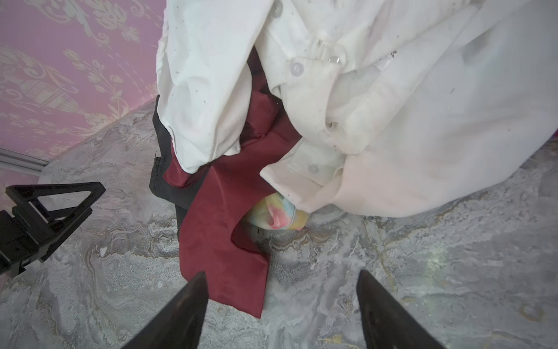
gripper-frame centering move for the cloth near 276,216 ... Left by 0.2 centimetres; down by 5.2 centimetres
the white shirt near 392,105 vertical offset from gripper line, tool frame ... Up by 5.5 centimetres
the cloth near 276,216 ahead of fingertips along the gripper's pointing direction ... 11.0 centimetres
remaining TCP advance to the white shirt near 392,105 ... 13.2 centimetres
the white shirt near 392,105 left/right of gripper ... Right
